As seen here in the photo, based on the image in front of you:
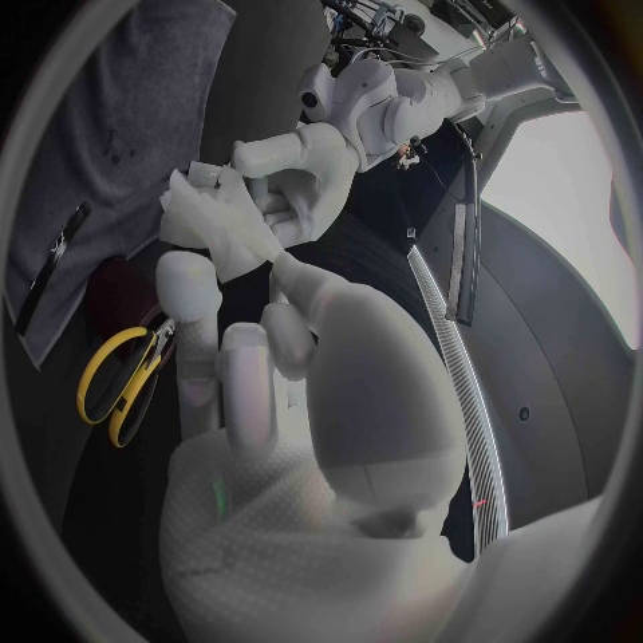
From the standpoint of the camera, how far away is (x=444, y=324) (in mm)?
1338

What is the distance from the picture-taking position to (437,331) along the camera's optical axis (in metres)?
1.392

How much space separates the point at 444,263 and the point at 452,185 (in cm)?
100.1

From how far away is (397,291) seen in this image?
1.520 m

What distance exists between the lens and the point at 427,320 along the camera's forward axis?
4.846ft

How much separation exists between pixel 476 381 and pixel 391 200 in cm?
187.3

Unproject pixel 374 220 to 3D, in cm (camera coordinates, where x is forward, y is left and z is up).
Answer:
(210.2, -74.1, 103.8)

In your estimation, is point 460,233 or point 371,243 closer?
point 460,233

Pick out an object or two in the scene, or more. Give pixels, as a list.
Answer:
- mask [215, 221]
- mat [107, 148]
- scissors [121, 379]

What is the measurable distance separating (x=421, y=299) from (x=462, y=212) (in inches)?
51.02

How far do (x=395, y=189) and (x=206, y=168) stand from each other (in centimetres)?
231.4

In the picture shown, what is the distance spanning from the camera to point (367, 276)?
144.4 cm

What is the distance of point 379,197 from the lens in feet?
6.482

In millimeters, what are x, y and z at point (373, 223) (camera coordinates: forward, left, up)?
(2119, -727, 1014)

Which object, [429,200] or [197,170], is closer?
[197,170]

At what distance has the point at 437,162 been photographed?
1.643m

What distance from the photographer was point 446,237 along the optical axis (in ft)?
5.213

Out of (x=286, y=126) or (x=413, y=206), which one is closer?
(x=286, y=126)
